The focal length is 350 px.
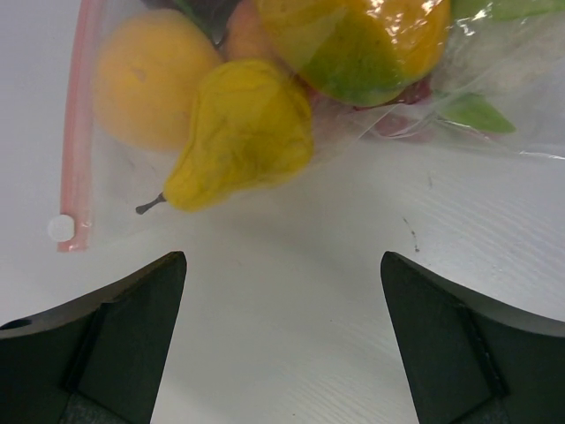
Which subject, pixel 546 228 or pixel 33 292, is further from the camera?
pixel 33 292

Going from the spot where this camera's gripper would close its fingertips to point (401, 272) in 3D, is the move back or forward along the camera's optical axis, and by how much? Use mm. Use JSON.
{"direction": "back", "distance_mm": 22}

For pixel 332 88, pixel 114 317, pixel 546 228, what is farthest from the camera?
pixel 546 228

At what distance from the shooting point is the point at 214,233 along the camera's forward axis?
242 millimetres

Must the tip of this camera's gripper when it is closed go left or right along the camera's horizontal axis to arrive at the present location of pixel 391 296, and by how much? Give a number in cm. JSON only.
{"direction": "right", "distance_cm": 4.4}

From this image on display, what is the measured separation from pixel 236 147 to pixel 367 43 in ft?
0.223

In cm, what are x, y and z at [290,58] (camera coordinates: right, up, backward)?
(0.2, 6.7, -14.8)

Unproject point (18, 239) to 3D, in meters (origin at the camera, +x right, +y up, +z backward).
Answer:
(-0.212, -0.019, -0.271)

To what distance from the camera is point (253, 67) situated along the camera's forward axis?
15.5 centimetres

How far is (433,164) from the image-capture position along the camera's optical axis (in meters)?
0.218

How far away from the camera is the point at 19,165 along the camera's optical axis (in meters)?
0.274

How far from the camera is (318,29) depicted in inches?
5.02

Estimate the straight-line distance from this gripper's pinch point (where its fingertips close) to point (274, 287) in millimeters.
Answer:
88

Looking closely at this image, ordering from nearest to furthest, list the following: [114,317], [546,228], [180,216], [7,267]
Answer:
1. [114,317]
2. [546,228]
3. [180,216]
4. [7,267]

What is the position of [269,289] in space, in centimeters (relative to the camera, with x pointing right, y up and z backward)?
(-1.1, -4.9, -23.3)

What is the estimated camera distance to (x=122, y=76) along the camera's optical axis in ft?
0.577

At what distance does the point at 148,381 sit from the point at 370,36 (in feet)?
0.453

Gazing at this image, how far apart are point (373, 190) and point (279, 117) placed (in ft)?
0.322

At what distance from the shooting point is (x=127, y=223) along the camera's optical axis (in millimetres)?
255

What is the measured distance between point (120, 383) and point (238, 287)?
0.145 m

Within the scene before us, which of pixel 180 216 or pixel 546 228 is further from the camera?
pixel 180 216

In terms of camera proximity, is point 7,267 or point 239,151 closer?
point 239,151

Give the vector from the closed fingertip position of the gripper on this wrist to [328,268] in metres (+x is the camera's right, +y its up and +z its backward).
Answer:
(0.030, -0.015, -0.077)

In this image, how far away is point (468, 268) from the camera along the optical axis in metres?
0.211

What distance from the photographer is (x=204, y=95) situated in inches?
6.29

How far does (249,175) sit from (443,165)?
0.130 meters
